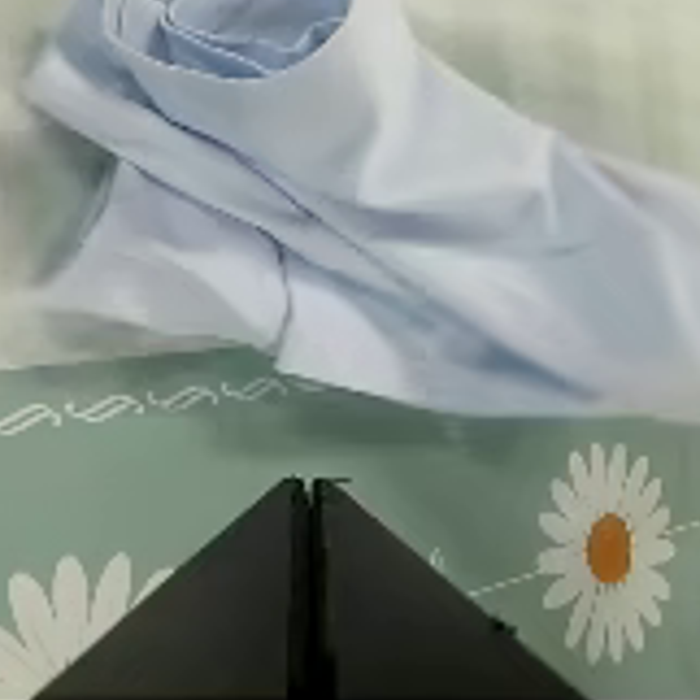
Input: Estimate the true distance between point (467, 384) and point (102, 402). I need it in centimetres.
Output: Around 20 cm.
Input: How far from the camera would you say point (467, 384) is? I need it in centimetres.
Output: Around 52 cm.
Input: Depth to point (28, 510), please. I need it in centimetres.
Output: Around 37 cm.
